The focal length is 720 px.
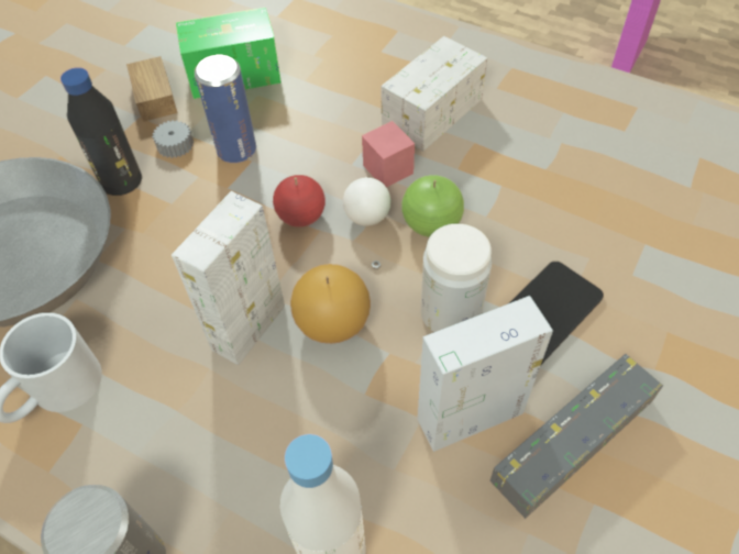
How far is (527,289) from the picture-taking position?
798 mm

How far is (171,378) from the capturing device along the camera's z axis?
2.480ft

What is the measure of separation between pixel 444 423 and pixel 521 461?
7.9 centimetres

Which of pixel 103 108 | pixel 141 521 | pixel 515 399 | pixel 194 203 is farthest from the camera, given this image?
pixel 194 203

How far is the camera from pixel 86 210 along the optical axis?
34.86 inches

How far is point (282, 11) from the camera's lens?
1117 mm

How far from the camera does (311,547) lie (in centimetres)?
53.4

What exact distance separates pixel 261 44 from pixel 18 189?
361 mm

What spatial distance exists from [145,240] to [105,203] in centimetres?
6.2

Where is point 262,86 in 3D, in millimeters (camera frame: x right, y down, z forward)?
(-151, -269, 1016)

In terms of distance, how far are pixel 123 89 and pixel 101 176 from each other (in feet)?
0.668

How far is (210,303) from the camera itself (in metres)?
0.670

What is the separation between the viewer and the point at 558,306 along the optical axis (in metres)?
0.785

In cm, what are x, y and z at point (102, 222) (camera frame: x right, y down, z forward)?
(-31.4, -6.4, 84.9)

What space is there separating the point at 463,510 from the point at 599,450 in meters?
0.148

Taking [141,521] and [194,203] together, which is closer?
[141,521]

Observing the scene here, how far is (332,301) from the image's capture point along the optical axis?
718mm

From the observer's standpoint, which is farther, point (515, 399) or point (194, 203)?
point (194, 203)

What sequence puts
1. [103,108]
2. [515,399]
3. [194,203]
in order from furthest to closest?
[194,203], [103,108], [515,399]

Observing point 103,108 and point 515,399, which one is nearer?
point 515,399

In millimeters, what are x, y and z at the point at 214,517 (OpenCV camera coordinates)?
(-144, 224, 672)

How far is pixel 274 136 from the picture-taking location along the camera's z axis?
959 millimetres

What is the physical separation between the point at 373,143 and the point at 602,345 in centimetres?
35.6
